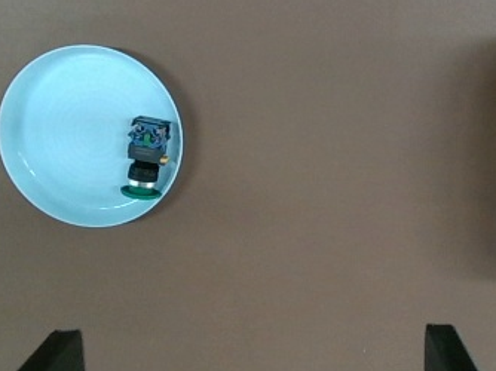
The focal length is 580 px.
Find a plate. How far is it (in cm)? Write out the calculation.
Location: (70, 106)
Edge pixels: (90, 45), (90, 226)
Size in pixels = 226 - 45 = 181 px
Actual size ~ 18.3 cm
Depth = focal length * actual size / size in pixels = 580 * 18.3 / 181 = 58.6 cm
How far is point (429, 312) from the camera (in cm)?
60.8
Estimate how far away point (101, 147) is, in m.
0.583
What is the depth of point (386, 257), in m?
0.599
